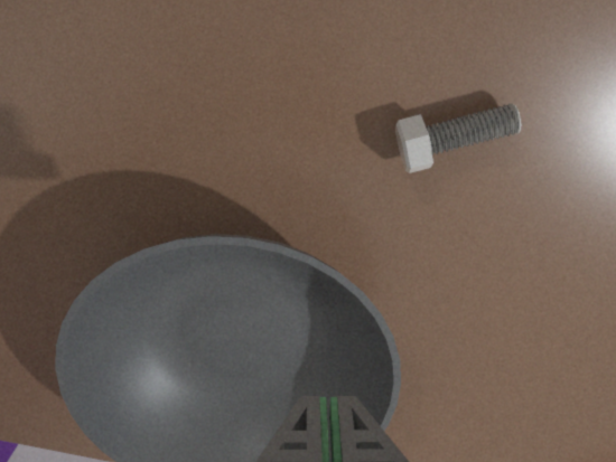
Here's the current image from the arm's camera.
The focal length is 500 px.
Range to the bolt @ column 451, row 134? Measure in centimetres. Use a full sentence.
From the look of it, the bolt @ column 451, row 134 is 18.5 centimeters from the camera.
Range to the bowl @ column 216, row 356? Measure in centimetres. Use a full sentence.
From the look of it, the bowl @ column 216, row 356 is 24.4 centimeters from the camera.
Range to the surface at column 496, row 437? Measure in centimetres. Use a full sentence.
From the look of it, the surface at column 496, row 437 is 27.5 centimeters from the camera.
Range to the surface at column 576, row 427? Measure in centimetres. Use a full sentence.
From the look of it, the surface at column 576, row 427 is 27.2 centimeters from the camera.
